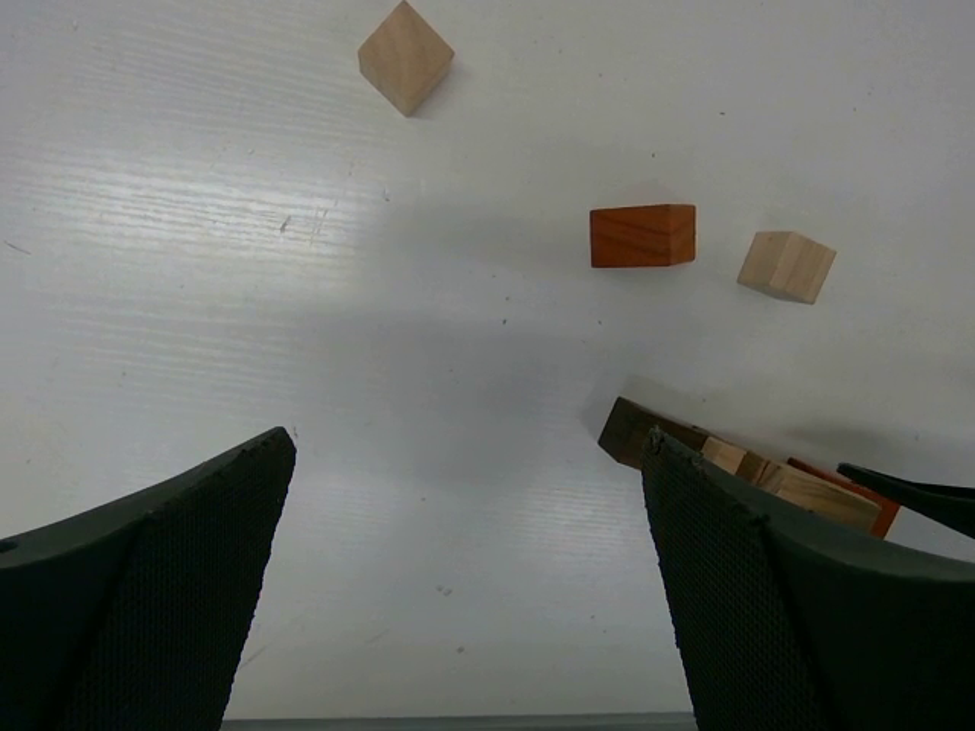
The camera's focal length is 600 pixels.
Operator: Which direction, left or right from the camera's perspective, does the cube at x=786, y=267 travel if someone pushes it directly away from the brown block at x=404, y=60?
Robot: Right.
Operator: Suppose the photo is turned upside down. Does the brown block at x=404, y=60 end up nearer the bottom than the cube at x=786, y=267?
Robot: Yes.
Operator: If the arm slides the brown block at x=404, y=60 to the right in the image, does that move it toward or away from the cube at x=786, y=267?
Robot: Toward.
